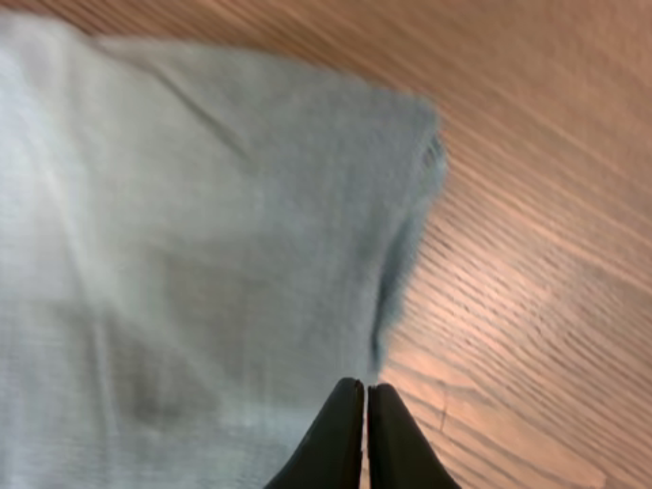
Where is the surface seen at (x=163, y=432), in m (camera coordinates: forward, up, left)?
(0.214, -0.088, 0.075)

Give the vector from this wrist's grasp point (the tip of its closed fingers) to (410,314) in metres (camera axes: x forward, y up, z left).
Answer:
(0.112, 0.001, -0.032)

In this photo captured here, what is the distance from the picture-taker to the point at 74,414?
21.5 centimetres

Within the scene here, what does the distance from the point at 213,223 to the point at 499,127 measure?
141mm

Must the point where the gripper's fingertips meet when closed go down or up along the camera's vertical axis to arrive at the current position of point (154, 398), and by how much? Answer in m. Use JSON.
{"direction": "down", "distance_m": 0.038}

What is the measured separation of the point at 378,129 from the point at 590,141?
0.103 metres

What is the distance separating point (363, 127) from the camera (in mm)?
204

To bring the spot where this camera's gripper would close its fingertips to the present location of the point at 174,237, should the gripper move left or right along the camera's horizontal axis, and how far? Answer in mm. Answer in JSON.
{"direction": "left", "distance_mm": 77}

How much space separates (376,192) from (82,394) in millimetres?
166

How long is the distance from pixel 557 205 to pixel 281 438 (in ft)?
0.567

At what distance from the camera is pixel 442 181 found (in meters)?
0.204

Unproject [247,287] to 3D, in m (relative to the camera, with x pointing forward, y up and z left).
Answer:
(0.209, -0.020, 0.036)

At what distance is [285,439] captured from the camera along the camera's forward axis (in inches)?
8.34

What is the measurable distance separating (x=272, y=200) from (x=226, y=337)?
0.067 metres

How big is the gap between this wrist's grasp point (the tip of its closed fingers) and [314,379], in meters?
0.120

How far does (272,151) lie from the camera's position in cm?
20.6

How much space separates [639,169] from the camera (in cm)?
20.0

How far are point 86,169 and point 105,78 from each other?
42 mm

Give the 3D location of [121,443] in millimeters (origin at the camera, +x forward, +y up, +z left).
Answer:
(215, -93, 95)

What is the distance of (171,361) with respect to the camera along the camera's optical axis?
0.212 meters

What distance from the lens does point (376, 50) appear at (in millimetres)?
202

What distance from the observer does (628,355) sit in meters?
0.205
